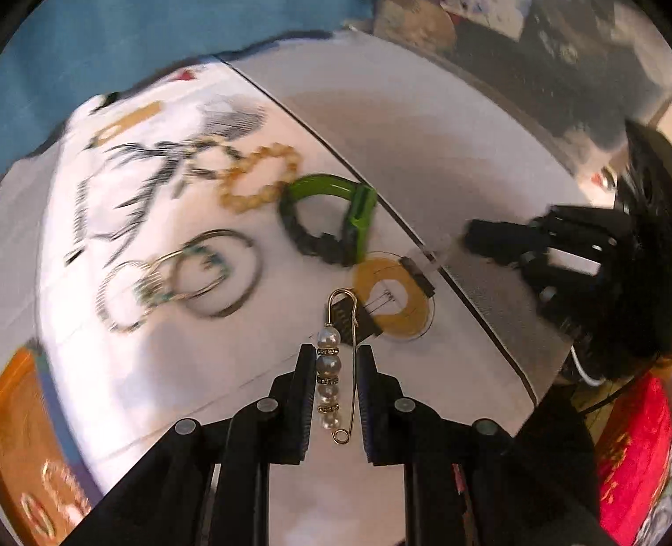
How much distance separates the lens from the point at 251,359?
143mm

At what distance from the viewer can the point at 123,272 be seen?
15.6 centimetres

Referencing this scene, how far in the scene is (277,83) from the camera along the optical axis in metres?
0.287

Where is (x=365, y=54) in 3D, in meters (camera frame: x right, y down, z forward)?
(0.053, -0.394, 0.370)

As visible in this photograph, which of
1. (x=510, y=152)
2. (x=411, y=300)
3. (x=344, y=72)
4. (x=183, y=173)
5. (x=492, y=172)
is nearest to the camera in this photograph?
(x=411, y=300)

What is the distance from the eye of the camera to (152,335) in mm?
140

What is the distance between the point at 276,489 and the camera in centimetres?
11.0

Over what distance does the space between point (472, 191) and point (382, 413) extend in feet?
0.731

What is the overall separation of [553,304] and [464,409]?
82 mm

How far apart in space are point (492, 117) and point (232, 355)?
44.2 centimetres

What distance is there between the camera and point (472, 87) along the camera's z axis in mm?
358

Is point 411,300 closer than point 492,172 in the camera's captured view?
Yes

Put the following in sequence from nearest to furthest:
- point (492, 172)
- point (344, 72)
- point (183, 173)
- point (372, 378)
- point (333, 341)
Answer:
point (372, 378) < point (333, 341) < point (183, 173) < point (492, 172) < point (344, 72)

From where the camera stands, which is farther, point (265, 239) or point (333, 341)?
point (265, 239)

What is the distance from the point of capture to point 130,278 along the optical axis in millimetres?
154

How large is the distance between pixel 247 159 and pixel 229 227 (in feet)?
0.242

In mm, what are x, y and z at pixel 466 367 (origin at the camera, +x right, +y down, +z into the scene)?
(83, 59, 152)

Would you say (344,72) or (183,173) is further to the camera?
(344,72)

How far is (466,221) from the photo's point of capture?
0.206 meters

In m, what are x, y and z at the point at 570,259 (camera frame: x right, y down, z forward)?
(0.247, -0.017, 0.208)

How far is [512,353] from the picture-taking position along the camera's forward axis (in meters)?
0.159

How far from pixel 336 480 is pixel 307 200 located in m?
0.186

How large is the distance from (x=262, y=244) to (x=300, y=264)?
30mm
